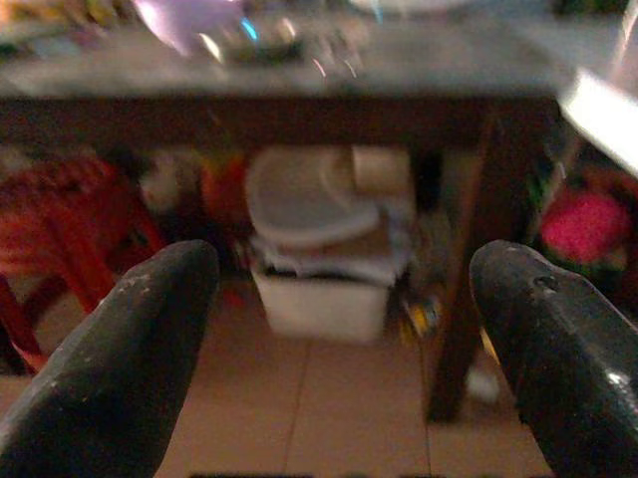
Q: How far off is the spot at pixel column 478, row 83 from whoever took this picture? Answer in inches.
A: 15.3 in
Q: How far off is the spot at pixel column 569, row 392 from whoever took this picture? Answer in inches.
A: 2.5 in
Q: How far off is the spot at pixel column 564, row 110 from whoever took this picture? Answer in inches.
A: 15.7 in
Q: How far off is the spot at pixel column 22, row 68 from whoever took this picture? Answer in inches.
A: 19.2 in
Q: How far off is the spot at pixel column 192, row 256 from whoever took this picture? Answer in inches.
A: 3.4 in
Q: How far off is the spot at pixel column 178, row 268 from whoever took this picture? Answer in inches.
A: 3.1 in
